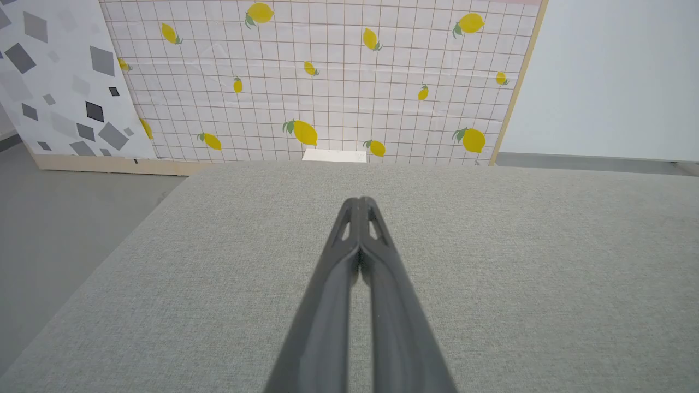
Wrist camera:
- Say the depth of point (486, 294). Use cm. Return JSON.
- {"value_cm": 22.4}
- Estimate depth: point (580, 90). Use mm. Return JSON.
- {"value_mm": 942}
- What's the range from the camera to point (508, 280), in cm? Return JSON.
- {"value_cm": 23.5}
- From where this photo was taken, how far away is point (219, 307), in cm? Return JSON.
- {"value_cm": 22.2}
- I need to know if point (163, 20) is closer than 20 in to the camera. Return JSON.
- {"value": false}
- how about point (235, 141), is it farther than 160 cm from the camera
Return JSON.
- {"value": false}
